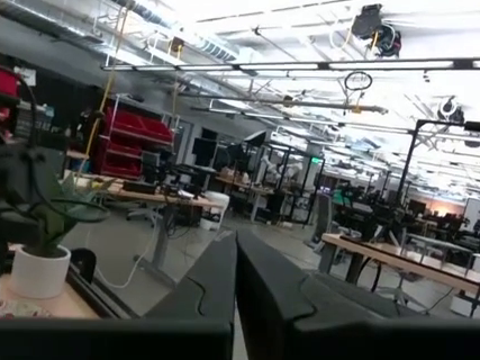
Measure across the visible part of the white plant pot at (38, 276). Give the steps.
Real span ≈ 9.1 cm
Opposite edges: (11, 272), (66, 272)
Apparent span = 66 - 11 = 55 px
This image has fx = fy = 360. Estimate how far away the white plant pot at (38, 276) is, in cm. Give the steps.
Distance = focal length * real span / apparent span = 360 * 9.1 / 55 = 59.6 cm
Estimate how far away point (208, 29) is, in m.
4.93
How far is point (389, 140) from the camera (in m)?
4.94
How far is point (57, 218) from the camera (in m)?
0.62
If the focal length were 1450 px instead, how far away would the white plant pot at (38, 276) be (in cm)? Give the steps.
Distance = focal length * real span / apparent span = 1450 * 9.1 / 55 = 239.9 cm
